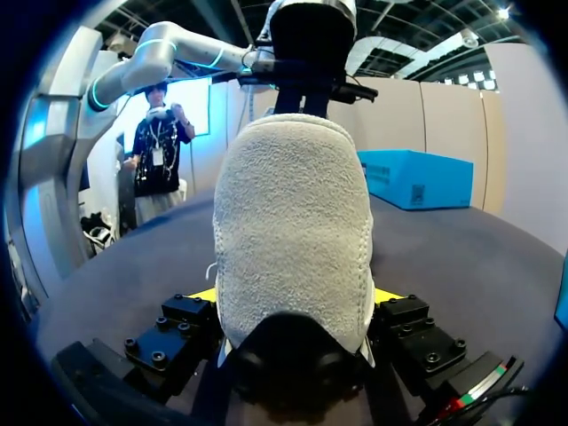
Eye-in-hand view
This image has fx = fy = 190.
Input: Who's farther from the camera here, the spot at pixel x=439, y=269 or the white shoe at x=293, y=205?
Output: spot at pixel x=439, y=269
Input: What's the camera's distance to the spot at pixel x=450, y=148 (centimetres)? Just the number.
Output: 141.8
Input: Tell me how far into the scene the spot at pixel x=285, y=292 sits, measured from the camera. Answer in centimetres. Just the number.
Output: 6.3
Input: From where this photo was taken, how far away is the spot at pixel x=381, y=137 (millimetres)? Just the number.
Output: 1725
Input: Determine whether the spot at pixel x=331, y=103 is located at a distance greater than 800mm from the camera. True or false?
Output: True
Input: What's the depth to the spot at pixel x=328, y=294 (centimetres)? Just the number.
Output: 6.4
